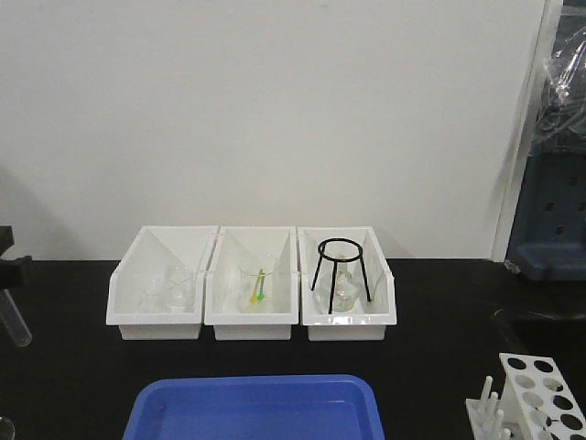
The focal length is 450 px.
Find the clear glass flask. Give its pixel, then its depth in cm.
(344, 282), 85.0 cm
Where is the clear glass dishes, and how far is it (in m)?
(174, 292), 0.877 m
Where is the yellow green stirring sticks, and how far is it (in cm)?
(258, 294), 85.8 cm
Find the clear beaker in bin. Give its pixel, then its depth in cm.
(256, 294), 85.9 cm
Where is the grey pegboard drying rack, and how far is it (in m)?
(548, 242), 0.976 m
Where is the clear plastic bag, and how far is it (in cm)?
(560, 123), 81.5 cm
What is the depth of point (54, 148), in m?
0.92
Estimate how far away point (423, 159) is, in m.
0.93
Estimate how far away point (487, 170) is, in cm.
94.8
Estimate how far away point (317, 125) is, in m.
0.90
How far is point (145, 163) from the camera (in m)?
0.93
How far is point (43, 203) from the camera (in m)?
0.96
